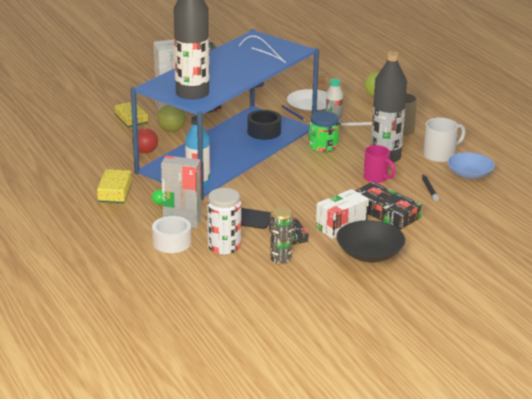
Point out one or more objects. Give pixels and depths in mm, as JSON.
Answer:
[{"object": "can", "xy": [281, 235], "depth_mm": 2889}, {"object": "jar", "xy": [224, 221], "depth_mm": 2913}]

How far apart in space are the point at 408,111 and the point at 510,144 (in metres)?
0.308

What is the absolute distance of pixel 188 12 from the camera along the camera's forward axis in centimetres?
301.5

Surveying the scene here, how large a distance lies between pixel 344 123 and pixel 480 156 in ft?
1.415

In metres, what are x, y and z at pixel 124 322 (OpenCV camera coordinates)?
(-0.317, 0.274, 2.723)

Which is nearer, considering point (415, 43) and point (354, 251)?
point (354, 251)

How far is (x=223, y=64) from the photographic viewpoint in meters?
3.327

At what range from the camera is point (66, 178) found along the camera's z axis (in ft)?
10.776

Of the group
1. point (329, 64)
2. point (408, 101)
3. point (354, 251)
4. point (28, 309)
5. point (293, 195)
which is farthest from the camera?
point (329, 64)

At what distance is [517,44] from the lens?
412.4 cm

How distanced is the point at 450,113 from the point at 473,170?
0.363 m

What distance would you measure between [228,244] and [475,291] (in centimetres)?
60.0

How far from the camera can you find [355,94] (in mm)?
3766

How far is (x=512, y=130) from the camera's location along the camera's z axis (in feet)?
11.698

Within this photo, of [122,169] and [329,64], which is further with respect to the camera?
[329,64]

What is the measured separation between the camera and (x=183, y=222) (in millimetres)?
3014

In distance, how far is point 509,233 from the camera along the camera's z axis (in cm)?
307.0

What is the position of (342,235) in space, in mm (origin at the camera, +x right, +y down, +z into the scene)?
(189, 89, 2996)
